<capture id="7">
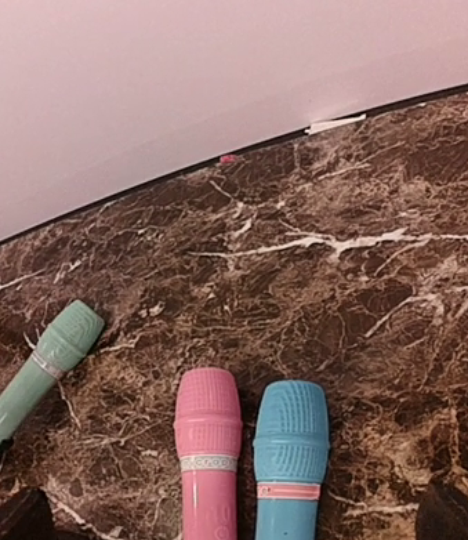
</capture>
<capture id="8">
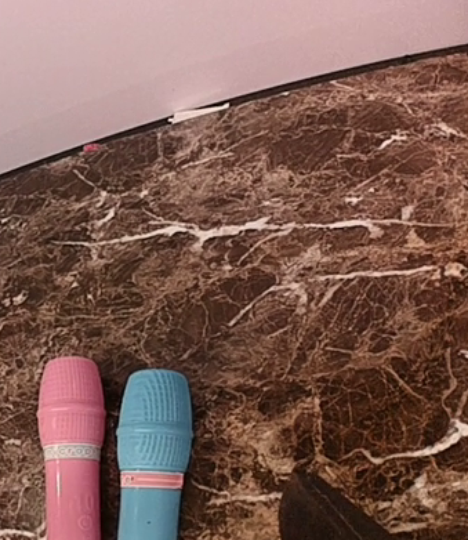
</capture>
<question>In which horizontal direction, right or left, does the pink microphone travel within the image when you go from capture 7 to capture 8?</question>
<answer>Left</answer>
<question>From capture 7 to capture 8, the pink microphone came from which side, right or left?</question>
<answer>Right</answer>
